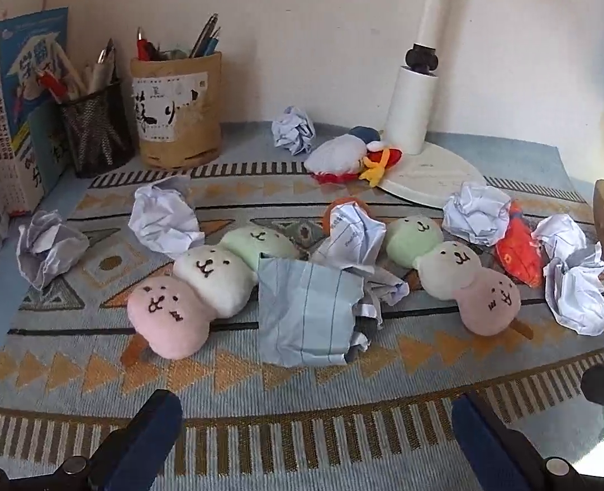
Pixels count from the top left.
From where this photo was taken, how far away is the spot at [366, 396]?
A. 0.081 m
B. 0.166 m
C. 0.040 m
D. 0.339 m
B
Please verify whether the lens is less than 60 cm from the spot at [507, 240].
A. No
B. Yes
B
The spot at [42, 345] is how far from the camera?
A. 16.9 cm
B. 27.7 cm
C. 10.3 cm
A
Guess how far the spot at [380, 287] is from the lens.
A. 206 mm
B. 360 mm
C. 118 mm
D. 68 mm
A
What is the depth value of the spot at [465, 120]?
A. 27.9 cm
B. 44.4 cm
B
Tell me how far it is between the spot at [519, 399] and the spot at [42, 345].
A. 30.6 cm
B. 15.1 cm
A
